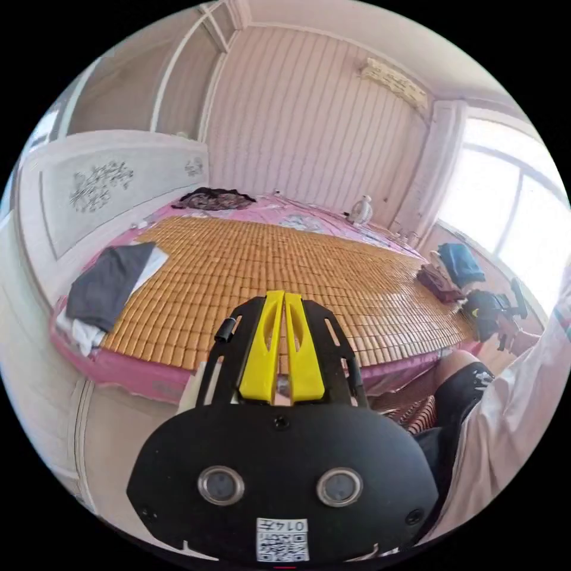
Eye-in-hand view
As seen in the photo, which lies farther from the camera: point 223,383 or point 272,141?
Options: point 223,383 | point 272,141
point 272,141
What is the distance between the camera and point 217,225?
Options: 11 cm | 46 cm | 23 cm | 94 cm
94 cm
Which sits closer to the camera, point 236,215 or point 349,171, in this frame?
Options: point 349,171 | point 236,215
point 236,215
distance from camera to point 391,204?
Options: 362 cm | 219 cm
219 cm
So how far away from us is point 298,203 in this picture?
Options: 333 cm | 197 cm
197 cm
